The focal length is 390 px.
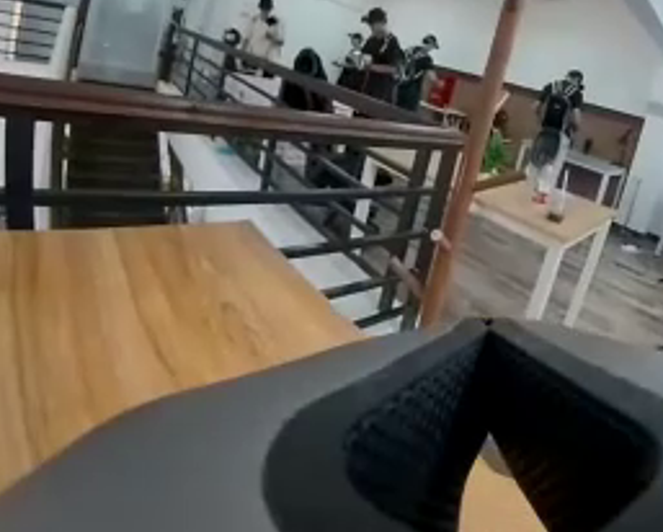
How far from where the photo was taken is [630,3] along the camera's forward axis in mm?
1685

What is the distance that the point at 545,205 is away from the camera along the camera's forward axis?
1511 millimetres

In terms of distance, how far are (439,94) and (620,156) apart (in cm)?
270.0

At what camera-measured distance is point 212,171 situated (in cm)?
320.8

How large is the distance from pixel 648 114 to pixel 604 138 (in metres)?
0.630

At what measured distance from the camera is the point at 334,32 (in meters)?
5.314

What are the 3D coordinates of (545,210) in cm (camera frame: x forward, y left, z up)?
(148.2, -88.7, 19.7)

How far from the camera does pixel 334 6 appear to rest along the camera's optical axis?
5.170 m

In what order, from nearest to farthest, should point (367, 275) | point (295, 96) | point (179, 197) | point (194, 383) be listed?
1. point (194, 383)
2. point (179, 197)
3. point (367, 275)
4. point (295, 96)

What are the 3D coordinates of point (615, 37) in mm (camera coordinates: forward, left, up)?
(3081, -3142, 2509)

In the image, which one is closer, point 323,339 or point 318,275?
point 323,339

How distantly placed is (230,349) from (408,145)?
91.0cm

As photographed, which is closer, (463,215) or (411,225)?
(463,215)

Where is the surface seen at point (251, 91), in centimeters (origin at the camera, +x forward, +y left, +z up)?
(313.3, 72.4, 136.6)

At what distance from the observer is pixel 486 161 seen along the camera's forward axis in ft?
4.934

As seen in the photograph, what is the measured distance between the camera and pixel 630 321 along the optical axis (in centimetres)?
215.2

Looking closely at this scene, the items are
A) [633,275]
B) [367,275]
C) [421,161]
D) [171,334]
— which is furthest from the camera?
[633,275]

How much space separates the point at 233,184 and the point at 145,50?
14.357 ft

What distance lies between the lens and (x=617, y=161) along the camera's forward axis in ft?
11.607

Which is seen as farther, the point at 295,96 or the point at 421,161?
the point at 295,96

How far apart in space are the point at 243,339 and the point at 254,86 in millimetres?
2681

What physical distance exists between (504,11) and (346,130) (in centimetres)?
68.3

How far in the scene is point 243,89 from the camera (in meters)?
3.297
